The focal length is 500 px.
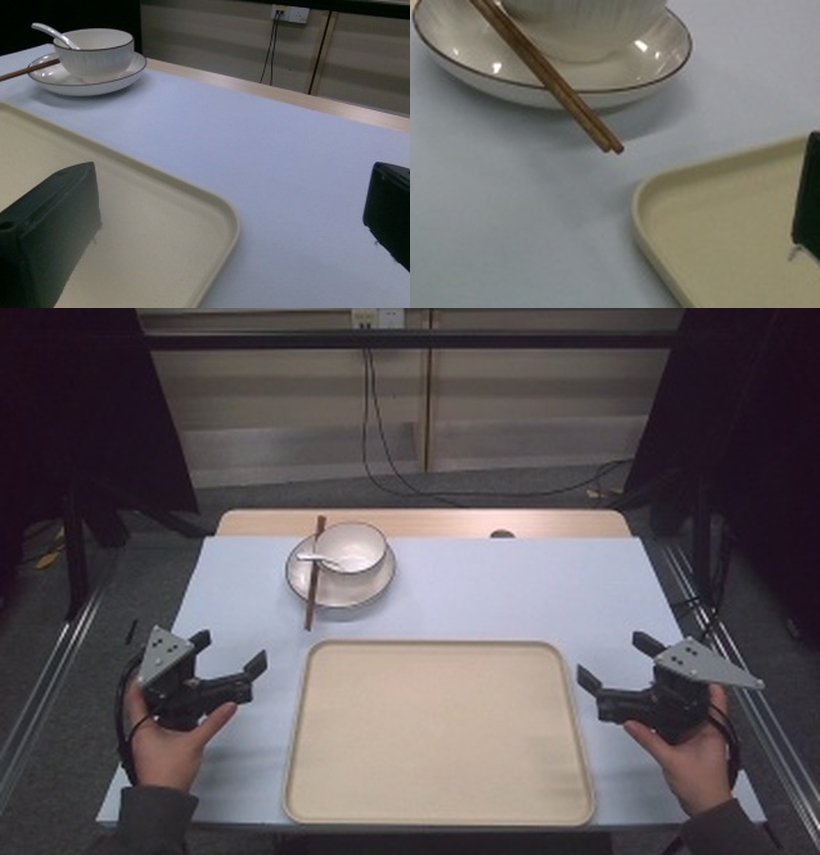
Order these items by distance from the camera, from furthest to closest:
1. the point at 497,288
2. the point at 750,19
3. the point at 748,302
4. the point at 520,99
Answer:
the point at 750,19 > the point at 520,99 > the point at 748,302 > the point at 497,288

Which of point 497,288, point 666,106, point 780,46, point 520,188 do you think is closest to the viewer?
point 497,288

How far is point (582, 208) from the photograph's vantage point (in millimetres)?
239

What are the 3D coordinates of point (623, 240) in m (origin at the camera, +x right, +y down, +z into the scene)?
(0.002, 0.039, 0.230)

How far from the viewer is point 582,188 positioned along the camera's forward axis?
250mm

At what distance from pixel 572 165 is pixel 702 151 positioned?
0.079m

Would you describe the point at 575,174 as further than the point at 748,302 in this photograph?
Yes

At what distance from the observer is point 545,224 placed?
22.6 cm

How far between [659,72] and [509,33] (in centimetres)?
10.0

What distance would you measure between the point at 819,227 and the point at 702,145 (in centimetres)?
22.2

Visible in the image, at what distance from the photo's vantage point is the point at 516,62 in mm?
315

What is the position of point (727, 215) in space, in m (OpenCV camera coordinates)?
(0.052, 0.029, 0.252)

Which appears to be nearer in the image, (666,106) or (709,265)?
(709,265)

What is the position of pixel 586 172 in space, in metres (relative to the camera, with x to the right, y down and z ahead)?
(-0.016, 0.009, 0.260)

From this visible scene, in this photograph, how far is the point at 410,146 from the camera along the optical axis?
24.5 centimetres

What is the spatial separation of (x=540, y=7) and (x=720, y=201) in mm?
142

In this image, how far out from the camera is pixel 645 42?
1.158ft

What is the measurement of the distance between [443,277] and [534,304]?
0.124ft

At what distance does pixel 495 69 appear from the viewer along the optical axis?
30.5 cm

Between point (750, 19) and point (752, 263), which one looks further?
point (750, 19)

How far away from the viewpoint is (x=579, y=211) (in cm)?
23.7

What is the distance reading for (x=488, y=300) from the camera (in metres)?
0.190

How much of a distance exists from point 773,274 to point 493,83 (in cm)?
15.9
